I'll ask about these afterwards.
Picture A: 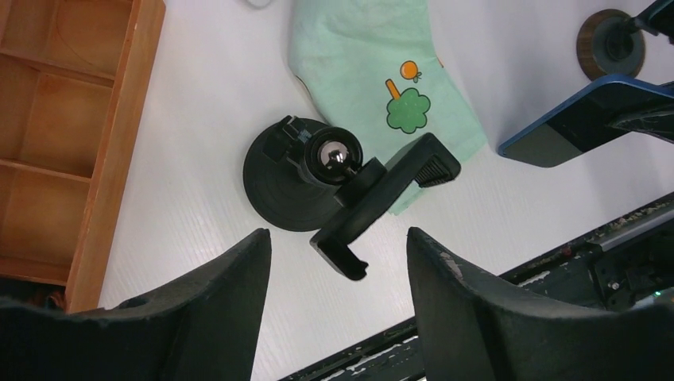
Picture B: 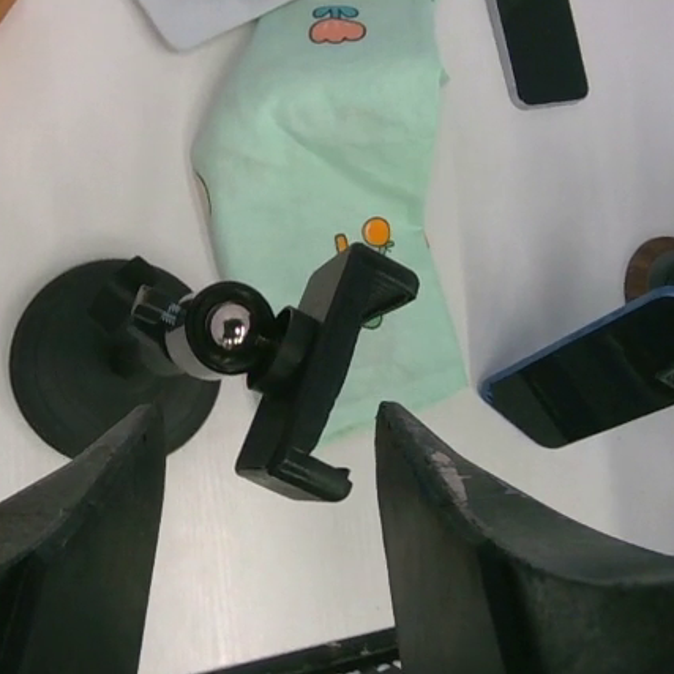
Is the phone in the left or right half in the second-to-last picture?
right
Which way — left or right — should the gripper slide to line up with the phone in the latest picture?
right
